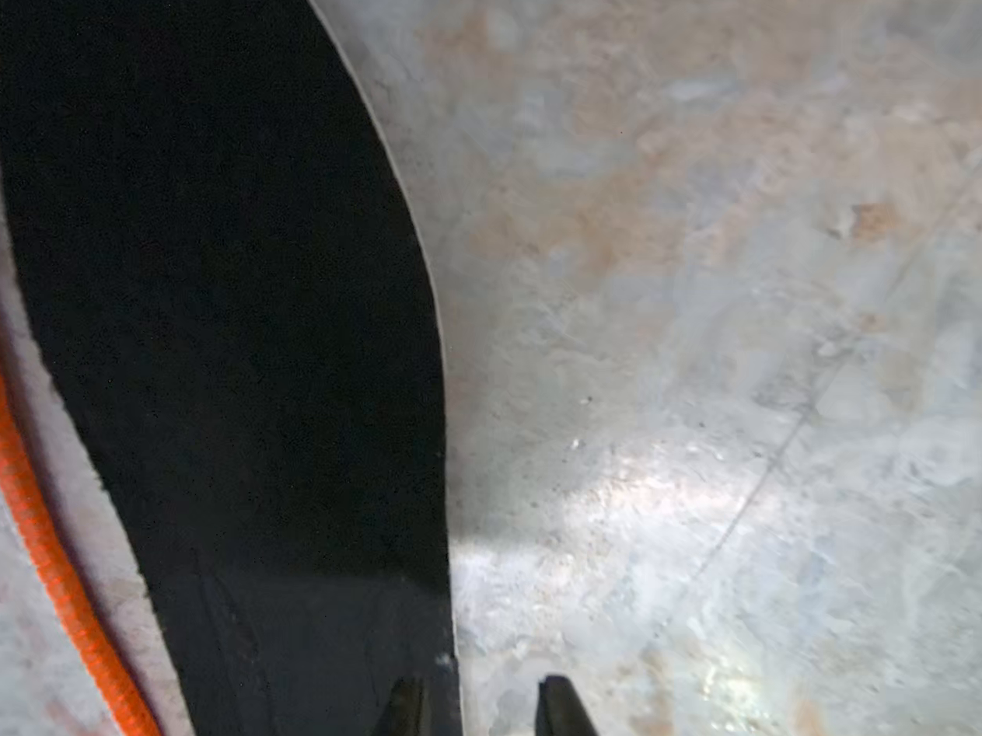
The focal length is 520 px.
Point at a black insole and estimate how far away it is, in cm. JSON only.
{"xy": [220, 267], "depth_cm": 10.0}
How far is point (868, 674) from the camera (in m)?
0.133
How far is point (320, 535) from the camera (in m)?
0.117
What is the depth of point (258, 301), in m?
0.102
